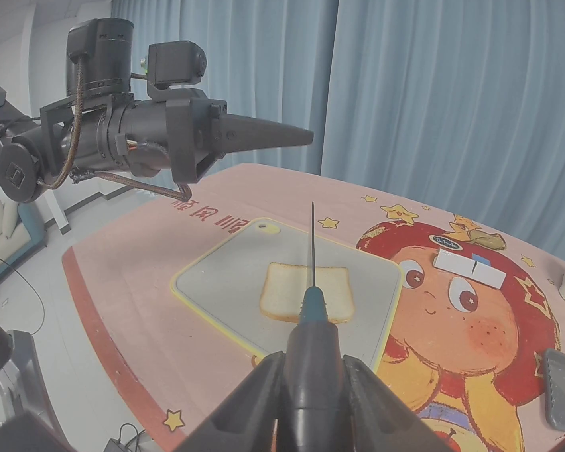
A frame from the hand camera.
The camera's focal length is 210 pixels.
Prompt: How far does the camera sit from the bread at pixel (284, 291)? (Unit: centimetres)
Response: 21.6 cm

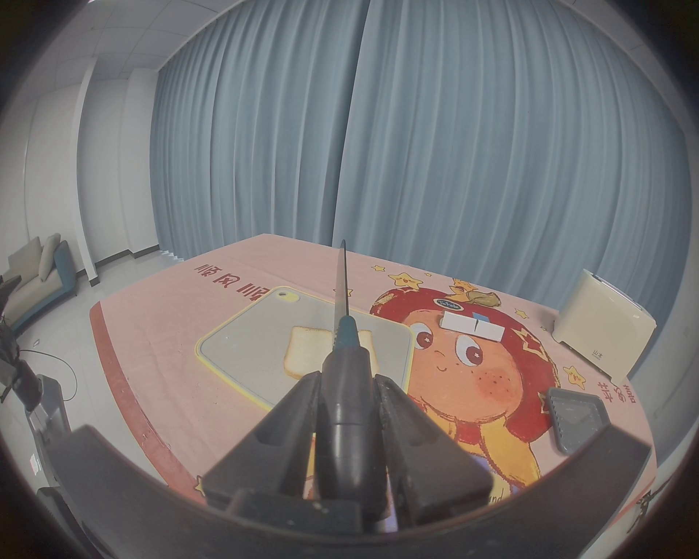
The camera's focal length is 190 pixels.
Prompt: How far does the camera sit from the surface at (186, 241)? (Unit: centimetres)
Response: 174.1 cm

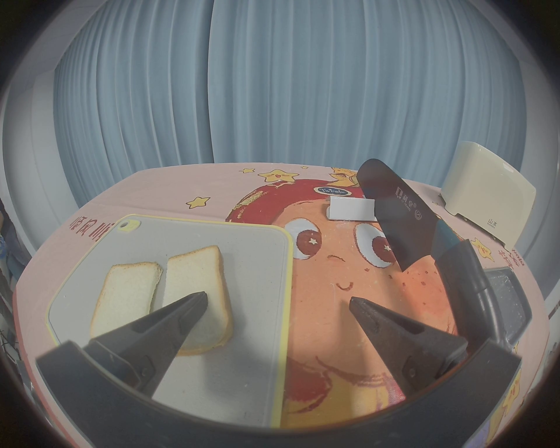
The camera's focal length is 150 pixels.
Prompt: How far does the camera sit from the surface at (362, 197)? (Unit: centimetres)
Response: 23.9 cm

